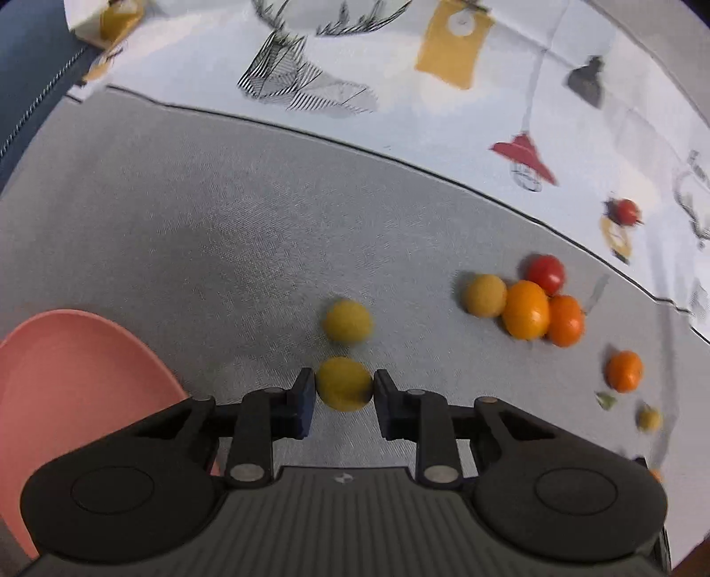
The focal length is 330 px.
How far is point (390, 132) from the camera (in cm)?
24.3
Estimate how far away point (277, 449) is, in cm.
17.0
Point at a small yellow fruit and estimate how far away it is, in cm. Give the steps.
Location: (344, 384)
Opposite edges: (344, 357), (344, 412)
Apparent span = 412 - 357 = 55 px
Physical span ≈ 2.4 cm
Distance from the camera = focal length × physical span / apparent span = 330 × 2.4 / 55 = 14.4 cm
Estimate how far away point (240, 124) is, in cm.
22.4
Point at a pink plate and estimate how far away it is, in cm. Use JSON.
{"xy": [76, 373], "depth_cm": 14.4}
